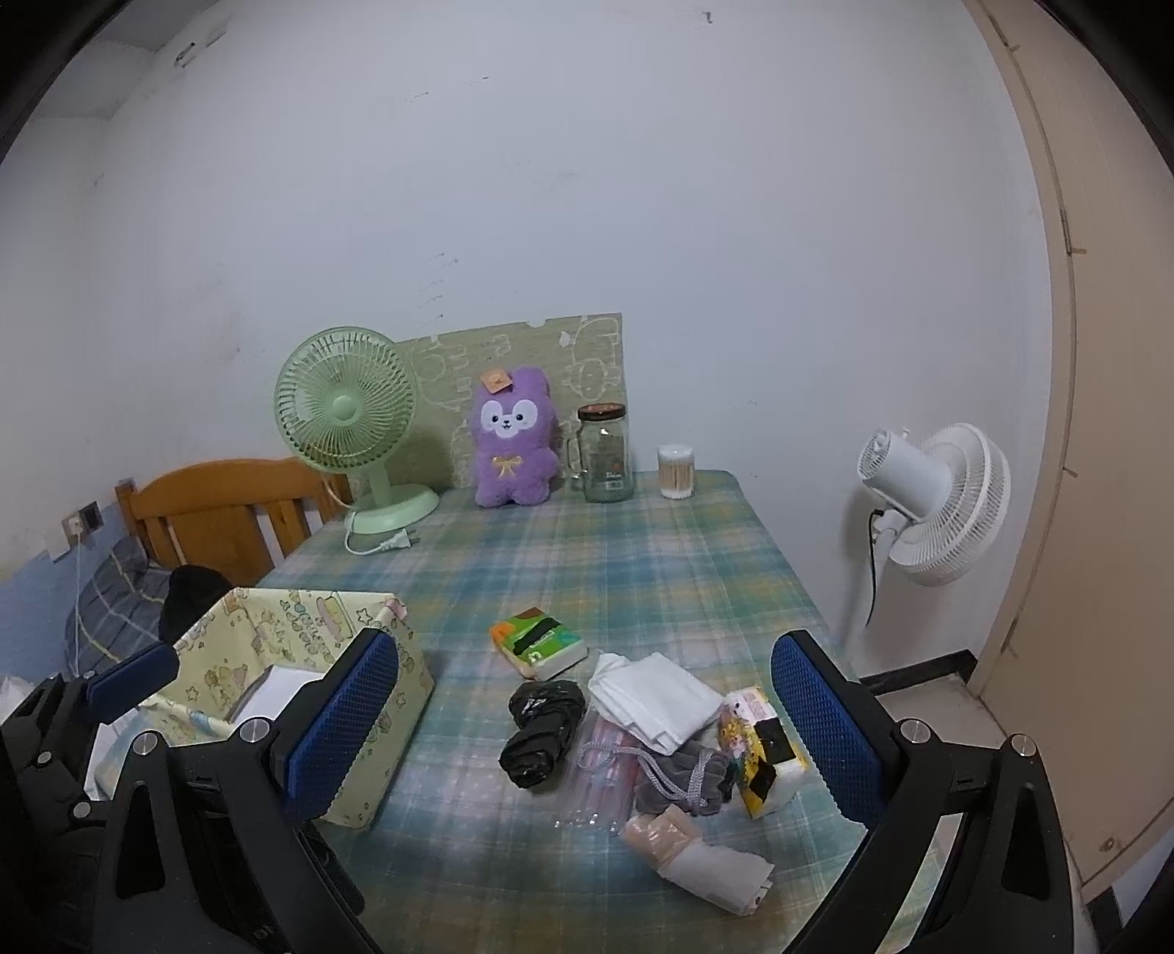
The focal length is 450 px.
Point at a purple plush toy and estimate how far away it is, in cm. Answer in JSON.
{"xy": [515, 422], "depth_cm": 67.9}
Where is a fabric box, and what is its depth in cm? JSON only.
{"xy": [250, 630], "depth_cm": 32.9}
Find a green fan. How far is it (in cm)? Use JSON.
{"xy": [344, 398], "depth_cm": 53.9}
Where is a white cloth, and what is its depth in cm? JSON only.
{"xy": [650, 697], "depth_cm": 25.3}
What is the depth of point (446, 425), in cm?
77.1
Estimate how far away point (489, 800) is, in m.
0.246
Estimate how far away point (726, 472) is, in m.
0.756
